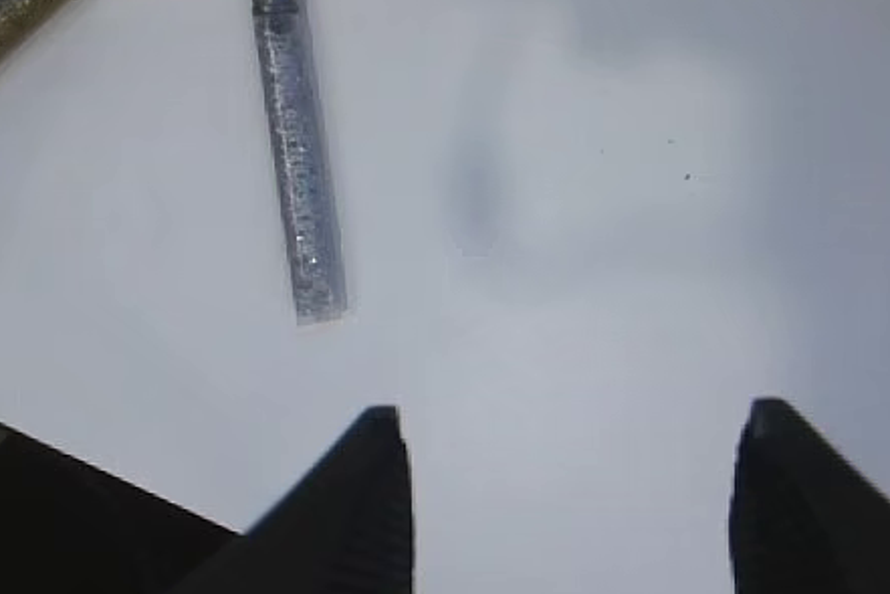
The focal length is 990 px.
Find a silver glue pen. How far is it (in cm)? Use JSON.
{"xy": [291, 112], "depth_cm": 30.8}
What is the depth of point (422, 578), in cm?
33.8
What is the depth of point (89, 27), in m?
0.319
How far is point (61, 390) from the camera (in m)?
0.335
